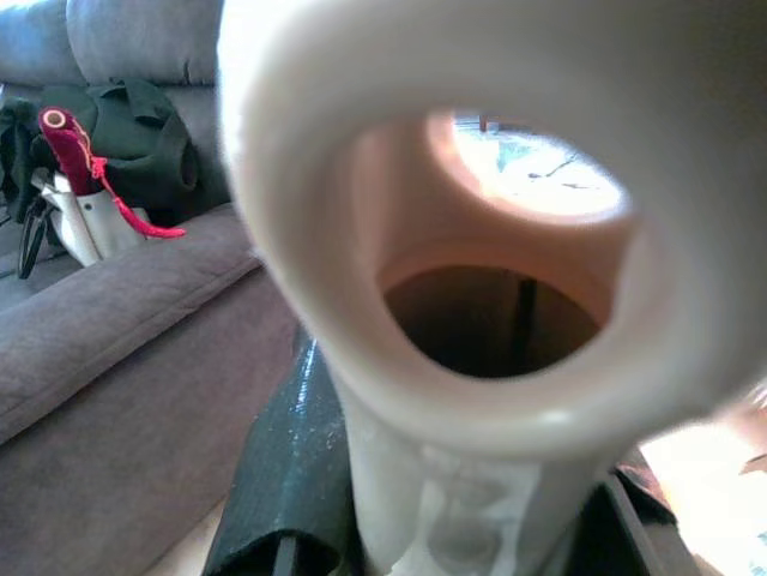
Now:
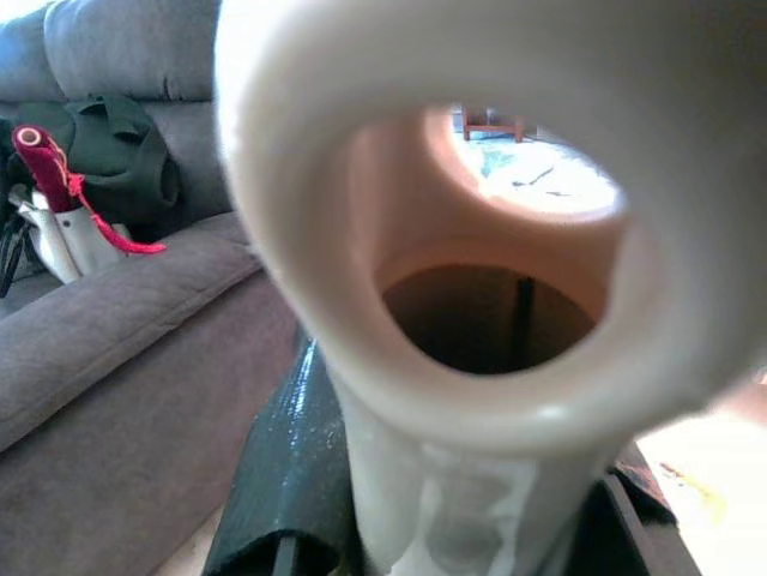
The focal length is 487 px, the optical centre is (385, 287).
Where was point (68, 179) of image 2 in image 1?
[92, 162]
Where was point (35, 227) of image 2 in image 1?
[57, 209]
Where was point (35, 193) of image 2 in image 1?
[57, 176]
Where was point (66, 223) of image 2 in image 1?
[87, 206]
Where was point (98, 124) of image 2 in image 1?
[120, 107]
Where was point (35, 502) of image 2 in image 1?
[58, 478]
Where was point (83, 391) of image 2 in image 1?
[104, 372]
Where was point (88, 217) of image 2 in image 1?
[109, 200]
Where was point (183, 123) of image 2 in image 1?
[203, 108]
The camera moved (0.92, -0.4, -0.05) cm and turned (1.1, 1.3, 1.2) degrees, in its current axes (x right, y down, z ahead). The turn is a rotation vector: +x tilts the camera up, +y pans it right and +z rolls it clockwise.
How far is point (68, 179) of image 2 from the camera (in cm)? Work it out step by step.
In image 1: (92, 162)
Lens distortion: small
Corrected for the turn = (92, 162) rotated by (-1.1, -1.3, -1.2) degrees = (76, 177)
Parallax in x = 76 - 68 = 8 px, too small to triangulate
Depth by eye ≈ 61.8 cm
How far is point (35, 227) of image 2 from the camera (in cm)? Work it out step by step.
In image 1: (57, 209)
Lens distortion: small
Corrected for the turn = (57, 209) rotated by (-1.1, -1.3, -1.2) degrees = (40, 224)
Parallax in x = 40 - 35 = 5 px, too small to triangulate
Depth by eye ≈ 80.4 cm
